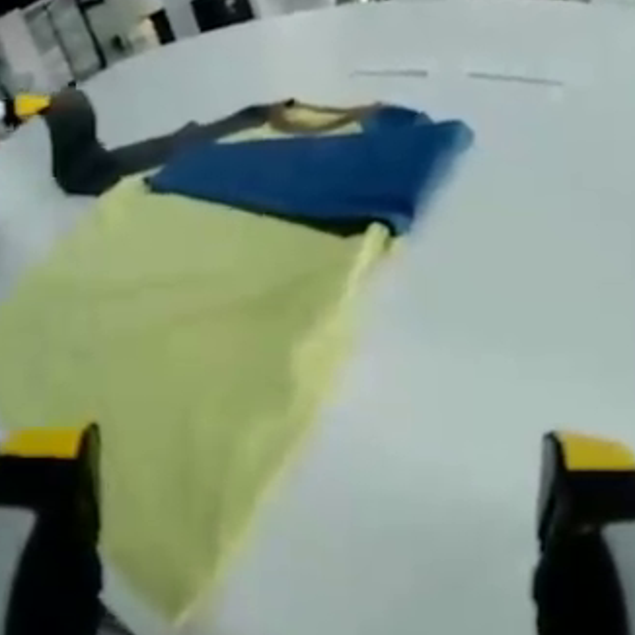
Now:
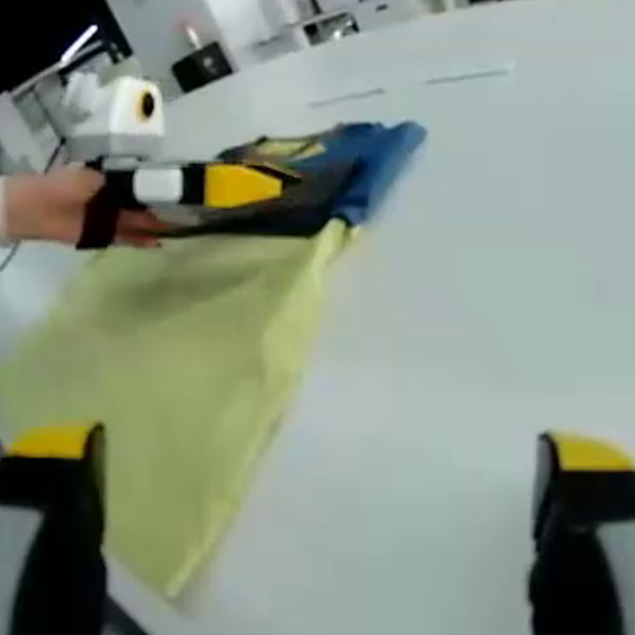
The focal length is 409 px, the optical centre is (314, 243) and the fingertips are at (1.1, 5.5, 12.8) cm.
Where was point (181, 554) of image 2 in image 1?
[189, 574]
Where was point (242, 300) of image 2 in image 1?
[269, 297]
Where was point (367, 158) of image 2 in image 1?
[412, 156]
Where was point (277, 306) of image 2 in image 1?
[308, 308]
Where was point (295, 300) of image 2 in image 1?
[328, 305]
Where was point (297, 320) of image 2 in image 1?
[328, 327]
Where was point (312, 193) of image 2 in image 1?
[351, 185]
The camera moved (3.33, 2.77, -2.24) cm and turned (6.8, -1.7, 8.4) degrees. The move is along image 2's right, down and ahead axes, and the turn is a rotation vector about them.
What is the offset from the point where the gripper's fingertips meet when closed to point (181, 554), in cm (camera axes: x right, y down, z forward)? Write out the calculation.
In image 1: (189, 574)
Lens distortion: too large to triangulate
Depth by eye ≈ 13.8 cm
Right of the camera ≈ -6.0 cm
Down from the camera ≈ 14.0 cm
From the fingertips = (right, down, depth) − fingertips = (-6.0, 14.0, 13.8) − (1.1, 5.5, 12.8) = (-7.1, 8.5, 1.0) cm
Would closing now pinch that exact spot? no
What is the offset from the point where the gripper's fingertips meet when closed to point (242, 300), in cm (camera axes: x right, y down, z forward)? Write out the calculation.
In image 1: (269, 297)
Lens distortion: small
With the camera's turn undone = (269, 297) rotated by (-6.8, 1.7, -8.4) degrees = (292, 352)
Disparity in y = 352 − 300 = 52 px
Pixels from centre = 352 − 243 = 109 px
Depth = (focal length × move down − pixels from centre × move ahead) ÷ disparity = (409 × 2.77 − 109 × (-2.24)) ÷ 52 = (1132.93 − (-244.16)) ÷ 52 = 1377.09 ÷ 52 = 26.5 cm
Right of the camera ≈ -4.7 cm
Down from the camera ≈ 3.8 cm
From the fingertips = (right, down, depth) − fingertips = (-4.7, 3.8, 26.5) − (1.1, 5.5, 12.8) = (-5.8, -1.7, 13.7) cm
Would closing now pinch that exact spot? no
